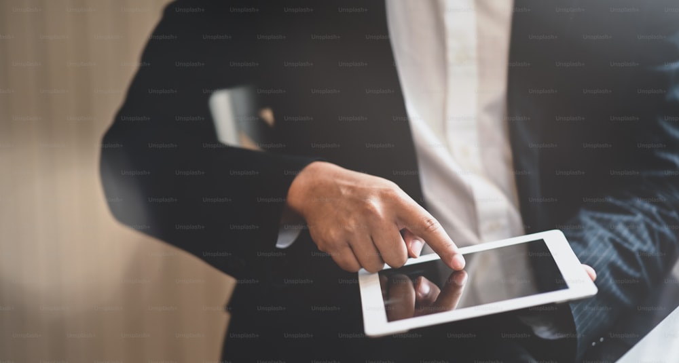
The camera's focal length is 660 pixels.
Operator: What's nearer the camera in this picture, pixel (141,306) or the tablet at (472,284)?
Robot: It looks like the tablet at (472,284) is nearer.
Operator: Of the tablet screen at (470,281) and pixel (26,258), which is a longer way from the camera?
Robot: Pixel (26,258) is farther.
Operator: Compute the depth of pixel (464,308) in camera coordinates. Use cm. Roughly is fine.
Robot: 55 cm.
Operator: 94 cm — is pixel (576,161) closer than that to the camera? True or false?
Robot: true
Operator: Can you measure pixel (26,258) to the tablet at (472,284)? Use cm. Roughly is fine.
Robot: Approximately 49 cm.
